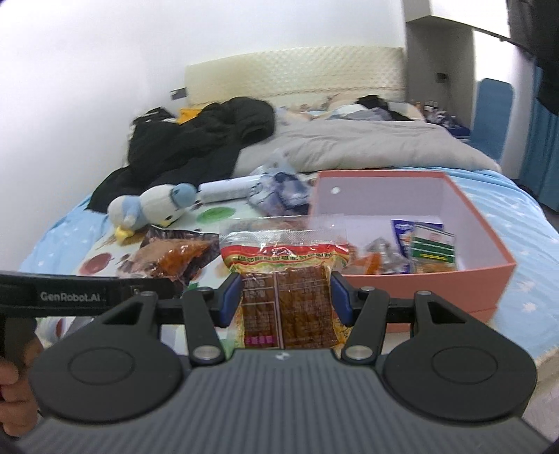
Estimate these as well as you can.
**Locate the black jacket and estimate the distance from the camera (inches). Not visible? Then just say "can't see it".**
[196, 147], 32.6 inches

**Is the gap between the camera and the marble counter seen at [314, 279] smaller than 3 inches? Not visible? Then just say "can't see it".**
can't see it

